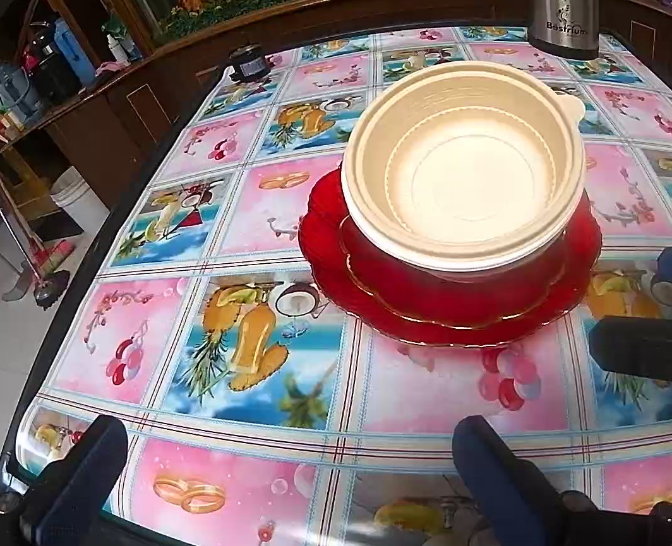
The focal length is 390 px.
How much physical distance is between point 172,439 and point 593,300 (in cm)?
31.2

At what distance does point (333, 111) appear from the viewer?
465 millimetres

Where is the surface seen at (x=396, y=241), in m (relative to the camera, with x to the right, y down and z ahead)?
(0.033, -0.017, 0.207)

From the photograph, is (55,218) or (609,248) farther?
(55,218)

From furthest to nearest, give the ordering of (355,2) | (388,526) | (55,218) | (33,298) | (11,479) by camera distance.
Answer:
1. (55,218)
2. (33,298)
3. (355,2)
4. (11,479)
5. (388,526)

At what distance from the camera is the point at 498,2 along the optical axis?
1.025 metres

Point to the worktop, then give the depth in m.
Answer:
[242, 258], 0.335 m

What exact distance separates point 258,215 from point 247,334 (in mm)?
134

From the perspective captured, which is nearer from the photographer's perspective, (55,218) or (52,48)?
(52,48)

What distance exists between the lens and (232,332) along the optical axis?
0.286 metres

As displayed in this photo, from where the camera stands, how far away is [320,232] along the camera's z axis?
0.273 m

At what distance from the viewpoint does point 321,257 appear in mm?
254

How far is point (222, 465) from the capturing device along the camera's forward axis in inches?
8.52

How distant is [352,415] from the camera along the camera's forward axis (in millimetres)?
224

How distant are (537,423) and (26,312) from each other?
236.5 centimetres

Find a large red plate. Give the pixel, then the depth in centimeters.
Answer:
(330,252), 26.3 centimeters

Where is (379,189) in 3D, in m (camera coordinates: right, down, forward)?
(0.029, -0.055, 0.250)

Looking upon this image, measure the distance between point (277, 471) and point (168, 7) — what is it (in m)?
1.648

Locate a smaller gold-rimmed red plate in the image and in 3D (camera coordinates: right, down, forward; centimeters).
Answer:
(419, 296), at (5.1, 1.4, 23.6)

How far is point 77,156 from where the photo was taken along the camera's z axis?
4.786 feet
